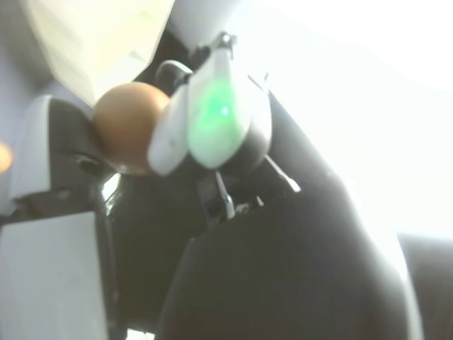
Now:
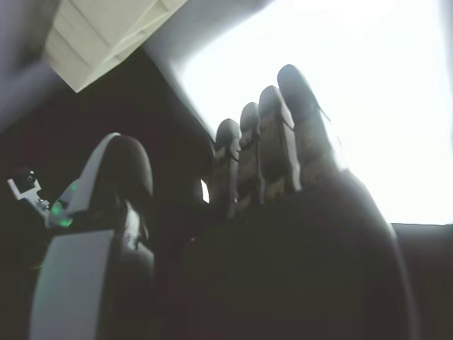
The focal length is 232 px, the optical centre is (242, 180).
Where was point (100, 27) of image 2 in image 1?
[64, 24]
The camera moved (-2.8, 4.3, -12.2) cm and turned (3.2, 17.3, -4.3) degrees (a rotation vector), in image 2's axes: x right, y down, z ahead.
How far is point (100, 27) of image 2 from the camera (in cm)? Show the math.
Same point in image 1: (64, 24)
Lens distortion: small
With the camera's turn undone = (64, 24) rotated by (-3.2, -17.3, 4.3) degrees = (-54, -27)
Parallax in x = -54 - 100 = -154 px
Pixels from centre = -54 - 242 = -296 px
Depth = (focal length * move right - pixels from centre * move ahead) / parallax = (232 * (-2.8) - (-296) * (-12.2)) / (-154) = (-649.6 - 3611.2) / (-154) = -4260.8 / (-154) = 27.7 cm
